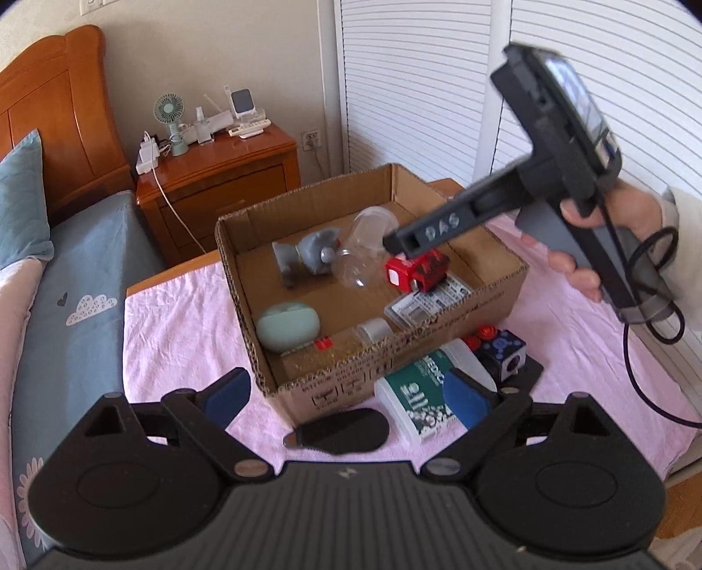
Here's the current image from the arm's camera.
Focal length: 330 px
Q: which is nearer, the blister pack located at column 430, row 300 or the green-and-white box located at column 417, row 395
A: green-and-white box
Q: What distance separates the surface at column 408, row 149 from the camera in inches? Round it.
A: 38
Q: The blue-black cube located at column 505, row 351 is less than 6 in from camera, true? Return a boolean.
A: false
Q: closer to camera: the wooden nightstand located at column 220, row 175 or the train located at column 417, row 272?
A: train
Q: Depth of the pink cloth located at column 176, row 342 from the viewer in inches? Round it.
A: 13
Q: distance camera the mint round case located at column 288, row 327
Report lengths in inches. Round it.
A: 11
